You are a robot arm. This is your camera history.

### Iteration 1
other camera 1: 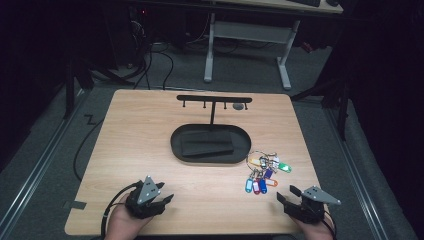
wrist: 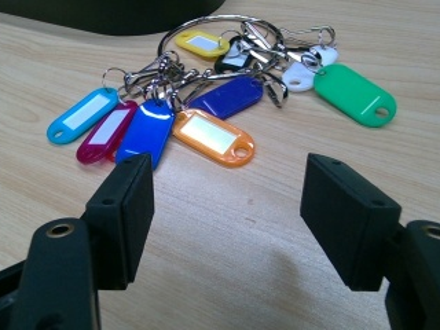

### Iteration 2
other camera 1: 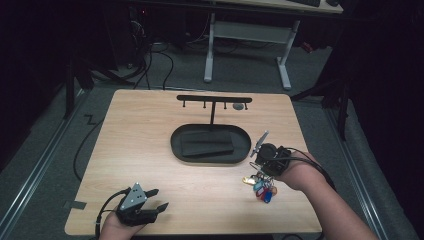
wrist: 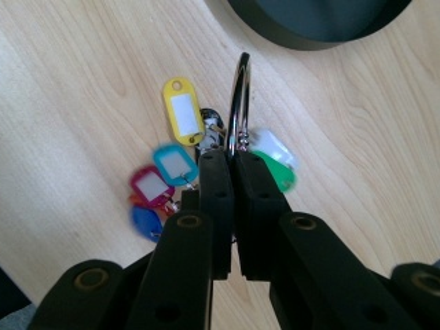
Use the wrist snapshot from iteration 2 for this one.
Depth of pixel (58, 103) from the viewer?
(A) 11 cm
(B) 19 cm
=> B
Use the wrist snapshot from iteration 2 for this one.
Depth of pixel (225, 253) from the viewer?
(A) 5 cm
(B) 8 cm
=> B
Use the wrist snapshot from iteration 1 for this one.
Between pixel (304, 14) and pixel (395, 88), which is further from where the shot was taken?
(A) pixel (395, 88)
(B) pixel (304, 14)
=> B
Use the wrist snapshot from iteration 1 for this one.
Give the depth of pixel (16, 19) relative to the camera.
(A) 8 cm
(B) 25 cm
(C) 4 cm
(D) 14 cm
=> B
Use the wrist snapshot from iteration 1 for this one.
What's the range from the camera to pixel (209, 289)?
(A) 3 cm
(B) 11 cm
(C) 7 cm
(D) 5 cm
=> B
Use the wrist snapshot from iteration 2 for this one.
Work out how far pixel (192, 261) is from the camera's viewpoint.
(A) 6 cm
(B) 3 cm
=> A
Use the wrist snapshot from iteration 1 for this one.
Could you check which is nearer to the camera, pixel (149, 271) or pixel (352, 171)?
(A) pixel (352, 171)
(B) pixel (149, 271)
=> A
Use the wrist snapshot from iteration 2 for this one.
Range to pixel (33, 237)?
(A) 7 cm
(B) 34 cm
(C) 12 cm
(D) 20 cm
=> D
